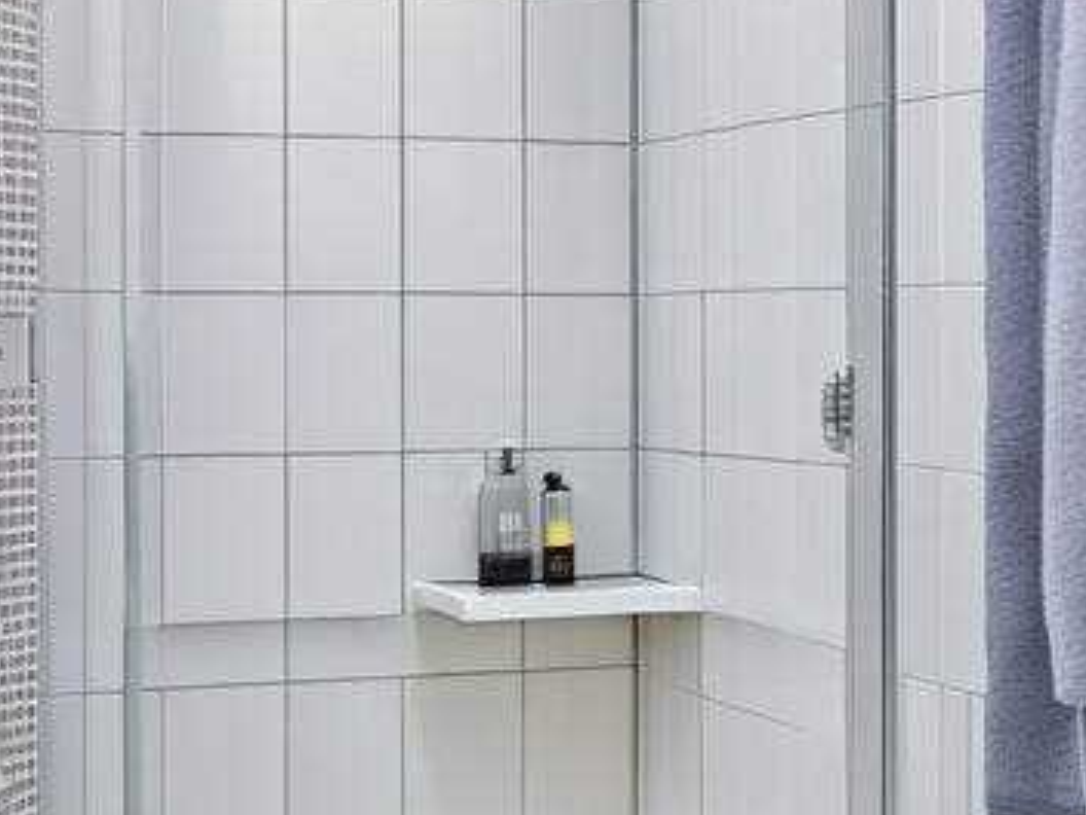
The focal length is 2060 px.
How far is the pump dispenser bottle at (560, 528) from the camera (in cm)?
176.2
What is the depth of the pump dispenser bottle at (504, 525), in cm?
175.1
